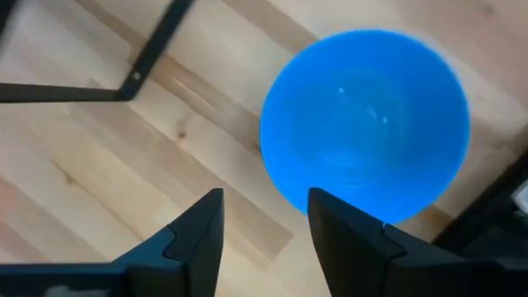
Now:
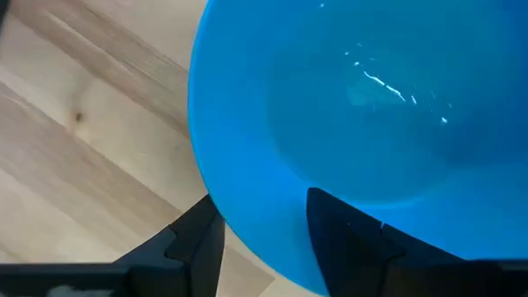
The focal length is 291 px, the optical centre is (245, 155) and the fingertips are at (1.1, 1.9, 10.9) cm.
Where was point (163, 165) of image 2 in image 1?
[231, 164]
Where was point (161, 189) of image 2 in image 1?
[228, 178]
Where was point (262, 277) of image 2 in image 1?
[284, 234]
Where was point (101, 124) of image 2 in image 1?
[195, 140]
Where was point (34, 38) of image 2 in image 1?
[162, 90]
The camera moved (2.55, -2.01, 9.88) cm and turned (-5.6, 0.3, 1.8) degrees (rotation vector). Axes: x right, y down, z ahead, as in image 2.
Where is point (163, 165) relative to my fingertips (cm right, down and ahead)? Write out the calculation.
Match in image 1: (231, 164)
Lens distortion: small
Corrected for the turn = (231, 164) rotated by (5.6, -0.3, -1.8) degrees = (229, 136)
Parallax in x = 229 − 163 = 66 px
Pixels from centre = 229 − 245 = -16 px
Depth = (focal length × move right − pixels from centre × move ahead) ÷ parallax = (291 × 2.55 − (-16) × 9.88) ÷ 66 = (742.05 − (-158.08)) ÷ 66 = 900.13 ÷ 66 = 13.6 cm
Right of the camera = (x − centre x) × depth ÷ focal length = (163 − 245) × 13.6 ÷ 291 = -3.8 cm
Down from the camera = (y − centre y) × depth ÷ focal length = (165 − 155) × 13.6 ÷ 291 = 0.5 cm
Offset = (right, down, depth) − fingertips = (-3.8, 0.5, 13.6) − (1.1, 1.9, 10.9) = (-4.9, -1.4, 2.7) cm
Between the fingers? no
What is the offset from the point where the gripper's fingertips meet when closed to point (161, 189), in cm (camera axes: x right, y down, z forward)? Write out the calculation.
Match in image 1: (228, 178)
Lens distortion: small
Corrected for the turn = (228, 178) rotated by (5.6, -0.3, -1.8) degrees = (227, 150)
Parallax in x = 227 − 161 = 66 px
Pixels from centre = 227 − 245 = -18 px
Depth = (focal length × move right − pixels from centre × move ahead) ÷ parallax = (291 × 2.55 − (-18) × 9.88) ÷ 66 = (742.05 − (-177.84)) ÷ 66 = 919.89 ÷ 66 = 13.9 cm
Right of the camera = (x − centre x) × depth ÷ focal length = (161 − 245) × 13.9 ÷ 291 = -4.0 cm
Down from the camera = (y − centre y) × depth ÷ focal length = (189 − 155) × 13.9 ÷ 291 = 1.6 cm
Offset = (right, down, depth) − fingertips = (-4.0, 1.6, 13.9) − (1.1, 1.9, 10.9) = (-5.1, -0.3, 3.0) cm
Between the fingers? no
